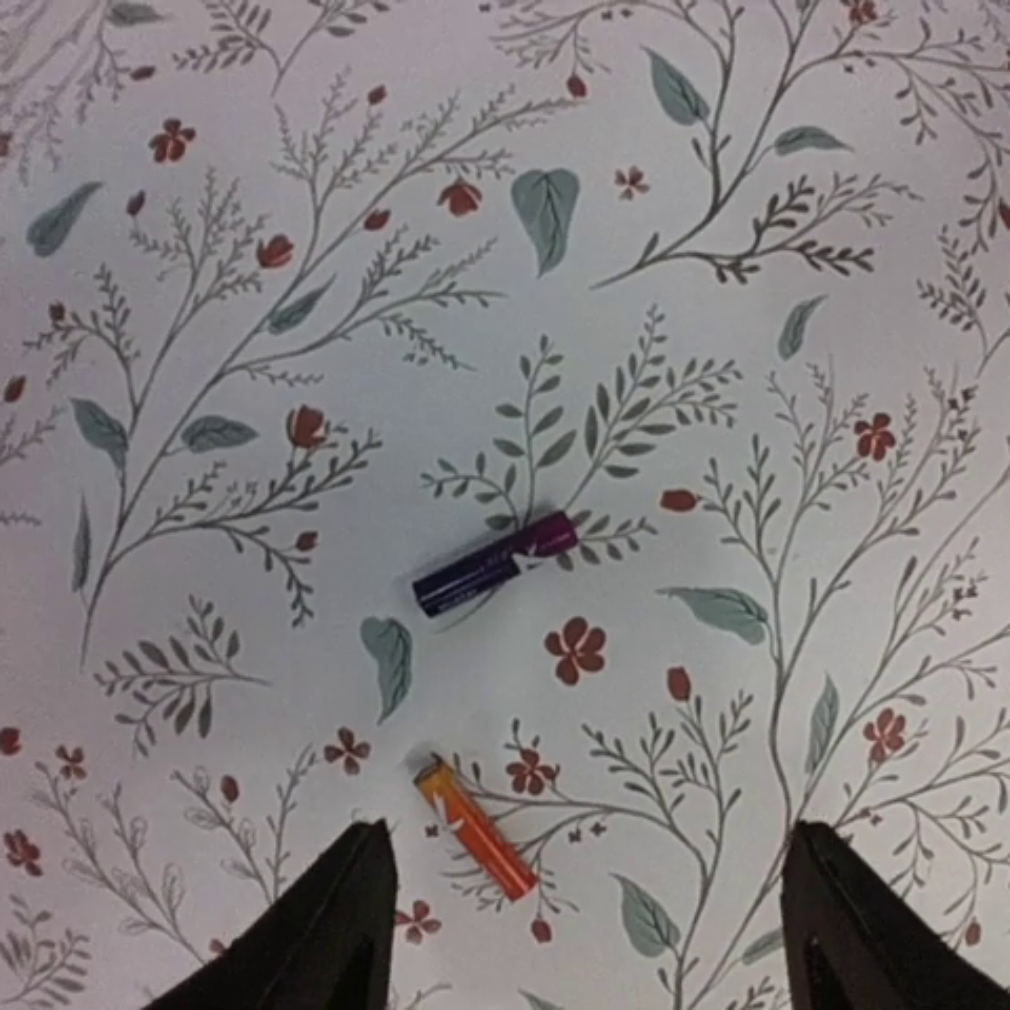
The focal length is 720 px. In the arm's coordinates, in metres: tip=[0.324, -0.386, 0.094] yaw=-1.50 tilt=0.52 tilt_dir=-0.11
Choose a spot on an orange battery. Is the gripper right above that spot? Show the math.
Orange battery: pixel (472, 827)
Going straight down, the gripper lands at: (553, 719)
Offset right in the picture ≈ -0.021 m
Offset up in the picture ≈ -0.029 m
Picture right, in the arm's axes = (cos(yaw), sin(yaw)) = (cos(-1.50), sin(-1.50)) = (0.071, -0.997)
Picture up, in the arm's axes = (-sin(yaw), cos(yaw)) = (0.997, 0.071)
Move = offset right × picture right + offset up × picture up = -0.021 × (0.071, -0.997) + (-0.029) × (0.997, 0.071) = (-0.030, 0.019) m
Target = tip + move = (0.324, -0.386) + (-0.030, 0.019) = (0.294, -0.367) m
Length of the move = √((-0.030)² + 0.019²) = 0.036 m
Lined up (within 0.02 m)? 0.036 ≥ 0.02, so no
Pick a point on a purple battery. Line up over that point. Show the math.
Purple battery: pixel (491, 564)
Going straight down, the gripper lands at: (553, 719)
Offset right in the picture ≈ -0.015 m
Offset up in the picture ≈ 0.041 m
Picture right, in the arm's axes = (cos(yaw), sin(yaw)) = (cos(-1.50), sin(-1.50)) = (0.071, -0.997)
Picture up, in the arm's axes = (-sin(yaw), cos(yaw)) = (0.997, 0.071)
Move = offset right × picture right + offset up × picture up = -0.015 × (0.071, -0.997) + 0.041 × (0.997, 0.071) = (0.040, 0.018) m
Target = tip + move = (0.324, -0.386) + (0.040, 0.018) = (0.364, -0.368) m
Length of the move = √(0.040² + 0.018²) = 0.044 m
Lined up to begin with (within 0.02 m)? 0.044 ≥ 0.02, so no
